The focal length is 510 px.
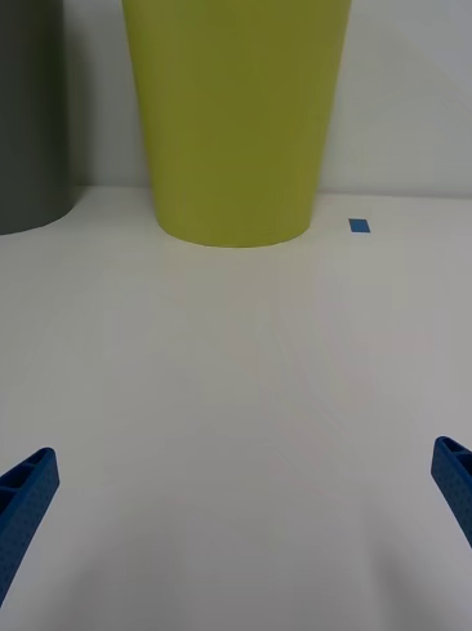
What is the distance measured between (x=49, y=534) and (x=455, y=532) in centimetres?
16.8

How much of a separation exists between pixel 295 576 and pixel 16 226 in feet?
1.353

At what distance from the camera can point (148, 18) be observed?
1.212 ft

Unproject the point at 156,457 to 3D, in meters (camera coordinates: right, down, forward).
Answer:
(-0.038, 0.068, 0.243)

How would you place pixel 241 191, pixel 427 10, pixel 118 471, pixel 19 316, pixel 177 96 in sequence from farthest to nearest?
pixel 427 10 → pixel 241 191 → pixel 177 96 → pixel 19 316 → pixel 118 471

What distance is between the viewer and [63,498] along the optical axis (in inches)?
8.74

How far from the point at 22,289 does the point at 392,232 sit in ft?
1.126

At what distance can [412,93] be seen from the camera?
542mm

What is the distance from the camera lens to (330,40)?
0.392 metres

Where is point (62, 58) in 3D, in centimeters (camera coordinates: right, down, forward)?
(-16.3, -24.1, 47.2)

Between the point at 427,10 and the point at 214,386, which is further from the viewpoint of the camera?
the point at 427,10

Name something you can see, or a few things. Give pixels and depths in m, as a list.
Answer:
- light green bin [239, 92]: 0.382 m

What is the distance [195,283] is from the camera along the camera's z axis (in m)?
0.398

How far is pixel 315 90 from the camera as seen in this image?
405 mm

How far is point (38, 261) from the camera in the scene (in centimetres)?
42.8

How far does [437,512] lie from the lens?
21.8 centimetres

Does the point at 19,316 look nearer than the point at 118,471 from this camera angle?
No

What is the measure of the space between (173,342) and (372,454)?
0.468ft
